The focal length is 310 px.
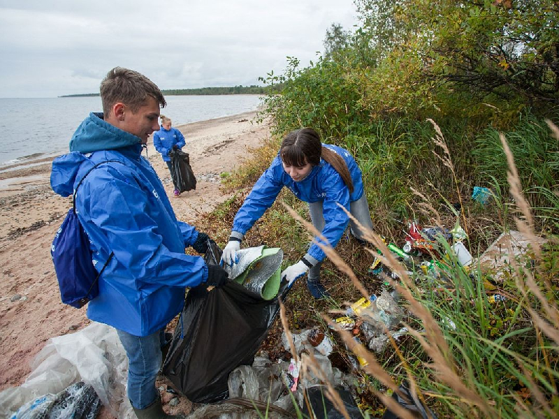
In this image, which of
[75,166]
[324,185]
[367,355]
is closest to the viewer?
[367,355]

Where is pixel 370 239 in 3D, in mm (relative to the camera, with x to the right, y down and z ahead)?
(319, 104, 1074)

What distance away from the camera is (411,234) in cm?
277

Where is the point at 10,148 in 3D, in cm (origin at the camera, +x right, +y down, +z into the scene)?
(-1488, -338, 1698)

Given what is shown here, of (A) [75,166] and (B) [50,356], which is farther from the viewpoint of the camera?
(B) [50,356]

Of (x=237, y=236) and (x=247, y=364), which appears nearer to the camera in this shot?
(x=247, y=364)

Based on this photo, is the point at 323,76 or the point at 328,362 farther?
the point at 323,76

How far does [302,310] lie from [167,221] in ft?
4.61

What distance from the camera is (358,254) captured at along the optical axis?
290cm

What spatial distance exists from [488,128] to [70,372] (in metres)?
4.65

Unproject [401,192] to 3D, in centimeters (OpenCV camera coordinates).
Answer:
(135, -19, 340)

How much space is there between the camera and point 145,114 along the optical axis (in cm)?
161

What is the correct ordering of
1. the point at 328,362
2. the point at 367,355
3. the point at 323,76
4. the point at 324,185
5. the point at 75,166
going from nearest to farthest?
the point at 367,355 < the point at 75,166 < the point at 328,362 < the point at 324,185 < the point at 323,76

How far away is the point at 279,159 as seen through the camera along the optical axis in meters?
2.34

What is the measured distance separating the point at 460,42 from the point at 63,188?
3613 millimetres

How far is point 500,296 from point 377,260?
1.00 m

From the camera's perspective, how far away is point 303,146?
2.05m

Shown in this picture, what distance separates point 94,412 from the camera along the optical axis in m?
2.03

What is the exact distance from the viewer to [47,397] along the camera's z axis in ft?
6.27

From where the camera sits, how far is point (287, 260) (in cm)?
303

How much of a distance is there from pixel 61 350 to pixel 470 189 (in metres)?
4.07

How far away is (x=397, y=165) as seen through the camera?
3803 mm

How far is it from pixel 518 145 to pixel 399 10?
7.04 feet
